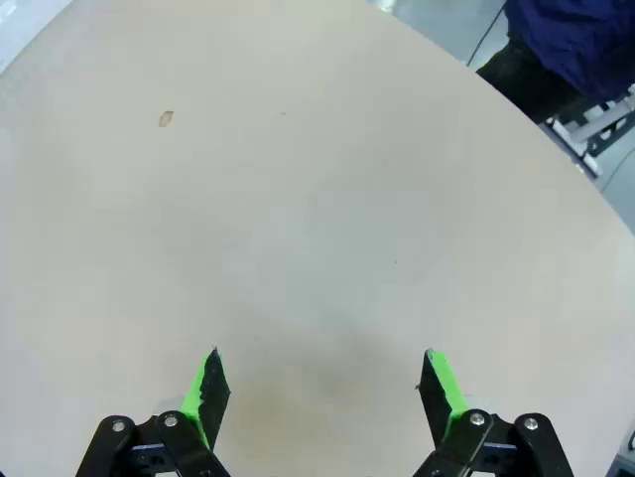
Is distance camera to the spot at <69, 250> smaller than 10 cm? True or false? False.
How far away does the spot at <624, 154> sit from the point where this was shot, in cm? 129.9 cm.
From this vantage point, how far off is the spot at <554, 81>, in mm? 515 mm.
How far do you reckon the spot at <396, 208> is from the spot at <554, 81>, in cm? 52.0 cm.
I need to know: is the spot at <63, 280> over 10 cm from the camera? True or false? True.
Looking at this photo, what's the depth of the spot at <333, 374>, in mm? 245 mm.
